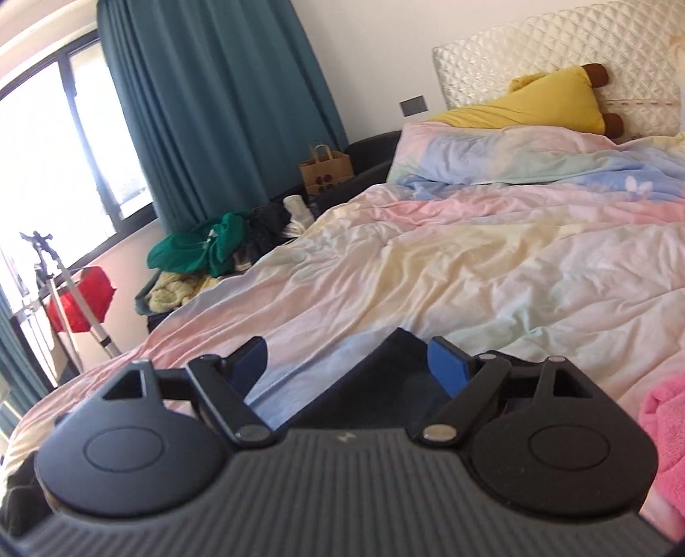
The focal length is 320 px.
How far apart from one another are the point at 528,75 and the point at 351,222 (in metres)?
0.829

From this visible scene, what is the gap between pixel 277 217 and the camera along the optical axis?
1.469 m

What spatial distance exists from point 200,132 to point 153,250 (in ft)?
2.328

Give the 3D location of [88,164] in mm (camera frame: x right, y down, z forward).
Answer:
(-1582, -617, 1380)

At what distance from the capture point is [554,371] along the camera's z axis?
0.072 metres

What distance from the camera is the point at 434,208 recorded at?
72.5cm

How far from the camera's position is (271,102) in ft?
5.855

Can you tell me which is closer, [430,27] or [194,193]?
[430,27]

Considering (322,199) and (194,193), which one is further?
(194,193)

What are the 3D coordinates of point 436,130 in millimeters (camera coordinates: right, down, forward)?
(293, -452, 971)

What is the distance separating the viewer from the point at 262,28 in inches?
64.19

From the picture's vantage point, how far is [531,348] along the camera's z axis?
28.7 cm

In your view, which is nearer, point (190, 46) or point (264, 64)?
point (190, 46)

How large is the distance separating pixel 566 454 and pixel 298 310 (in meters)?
0.541

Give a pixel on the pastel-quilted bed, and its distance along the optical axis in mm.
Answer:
[471, 266], 474 mm

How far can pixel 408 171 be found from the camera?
1.015m

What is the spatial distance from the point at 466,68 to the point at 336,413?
4.291 feet

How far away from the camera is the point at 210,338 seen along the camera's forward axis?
0.556m
